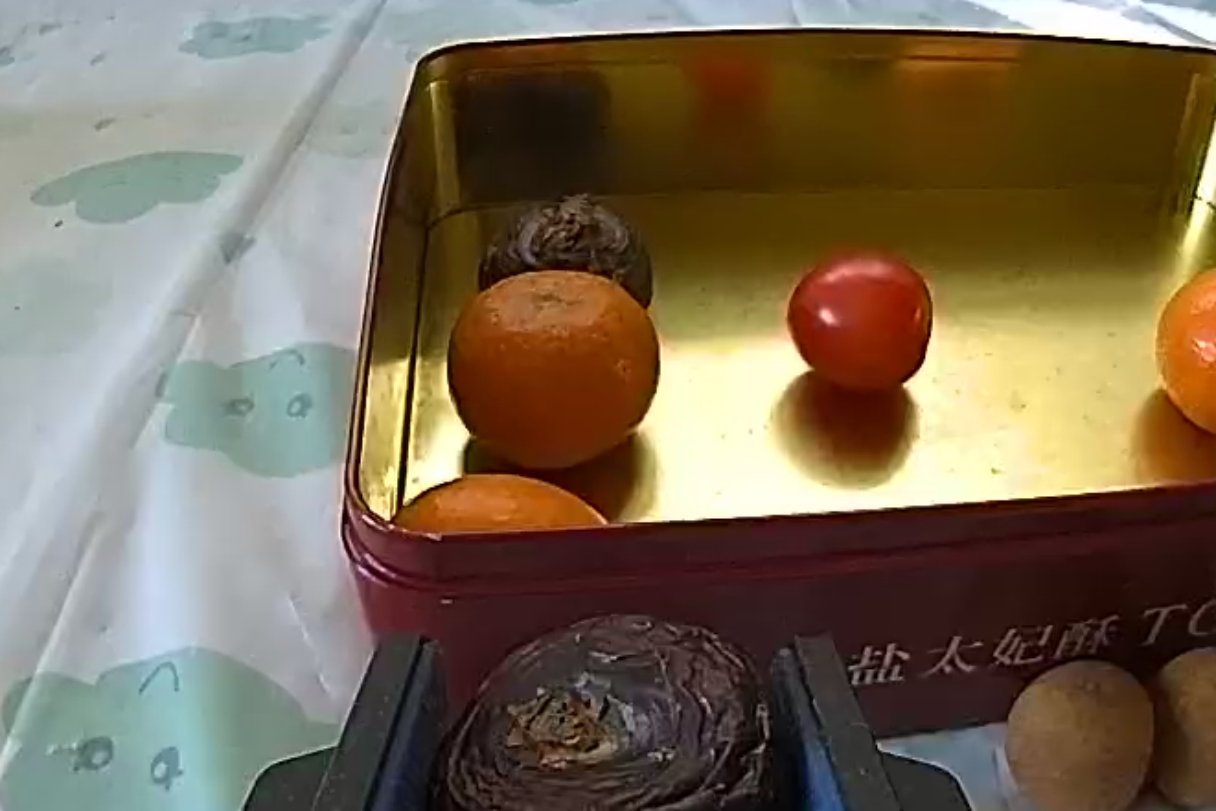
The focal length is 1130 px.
Which direction word would guide someone correctly about where the dark wrinkled fruit near x=620, y=780 is relative to the red tomato near x=867, y=308, right or left?
left
If I stand where the camera is, which way do I move my hand to go from the dark wrinkled fruit near x=620, y=780 to the red tomato near x=867, y=308, left or right?
right
